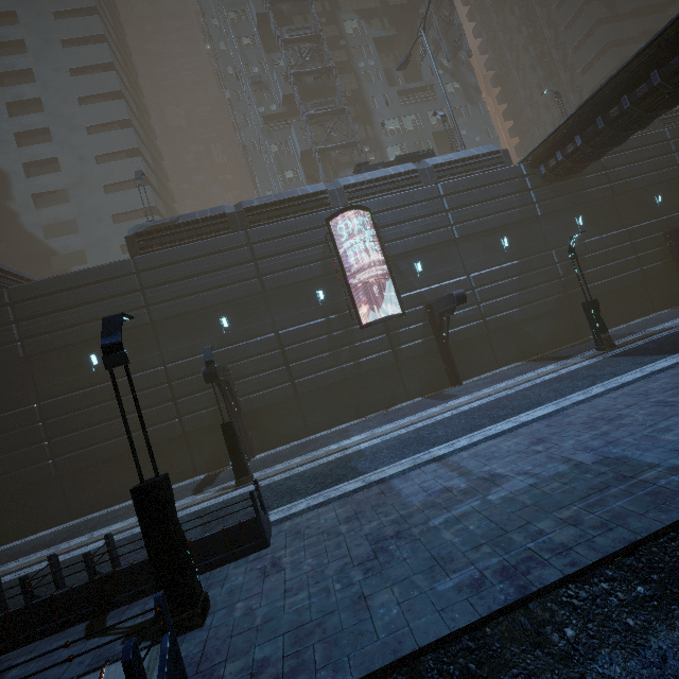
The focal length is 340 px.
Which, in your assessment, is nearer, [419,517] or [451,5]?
[419,517]

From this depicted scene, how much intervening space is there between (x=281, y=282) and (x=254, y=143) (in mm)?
26990

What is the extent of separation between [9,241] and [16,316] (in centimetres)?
2019

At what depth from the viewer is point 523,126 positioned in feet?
174

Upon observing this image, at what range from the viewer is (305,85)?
34094mm

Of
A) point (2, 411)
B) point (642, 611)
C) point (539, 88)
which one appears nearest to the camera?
point (642, 611)

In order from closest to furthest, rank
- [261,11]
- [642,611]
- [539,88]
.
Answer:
[642,611], [261,11], [539,88]

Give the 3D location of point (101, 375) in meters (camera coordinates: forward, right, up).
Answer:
(17.28, -12.12, -1.81)

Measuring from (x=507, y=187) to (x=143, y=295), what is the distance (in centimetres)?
2262

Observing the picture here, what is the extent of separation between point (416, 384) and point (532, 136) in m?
52.3

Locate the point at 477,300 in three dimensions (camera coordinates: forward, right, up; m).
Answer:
(20.61, 8.40, 2.35)

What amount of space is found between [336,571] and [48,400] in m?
17.9

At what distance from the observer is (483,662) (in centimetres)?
393

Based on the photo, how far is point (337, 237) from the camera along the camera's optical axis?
19641 millimetres

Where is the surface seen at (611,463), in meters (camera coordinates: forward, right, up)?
(6.56, 5.26, -2.39)

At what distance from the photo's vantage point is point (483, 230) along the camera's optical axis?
21062 millimetres

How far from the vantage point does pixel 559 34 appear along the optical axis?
143 feet

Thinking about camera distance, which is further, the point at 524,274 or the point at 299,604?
the point at 524,274

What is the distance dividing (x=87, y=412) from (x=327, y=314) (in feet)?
42.8

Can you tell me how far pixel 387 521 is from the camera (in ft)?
23.1

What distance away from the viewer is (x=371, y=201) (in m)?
20.2

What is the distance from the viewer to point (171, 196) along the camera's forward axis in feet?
139

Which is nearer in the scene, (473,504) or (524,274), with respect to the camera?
(473,504)
